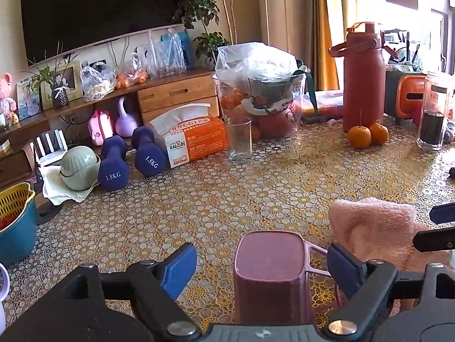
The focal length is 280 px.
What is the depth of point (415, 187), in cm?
42.2
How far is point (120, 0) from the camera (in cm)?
132.4
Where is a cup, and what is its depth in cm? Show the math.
Pixel: (239, 150)
Edge pixels: (227, 139), (251, 139)
Apparent size = 251 − 227 = 24 px
Actual size ≈ 4.8 cm
Distance from the camera = focal length × actual size / apparent size = 280 × 4.8 / 24 = 56.0 cm
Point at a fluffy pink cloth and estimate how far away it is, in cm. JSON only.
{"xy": [372, 227], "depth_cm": 25.9}
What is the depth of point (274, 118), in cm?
59.8
